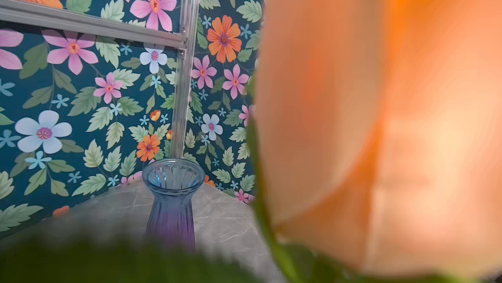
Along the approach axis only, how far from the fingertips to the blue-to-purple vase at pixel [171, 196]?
About 21.9 cm
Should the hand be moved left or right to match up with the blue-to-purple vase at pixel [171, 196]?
Left
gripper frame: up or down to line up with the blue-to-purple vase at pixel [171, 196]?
Down
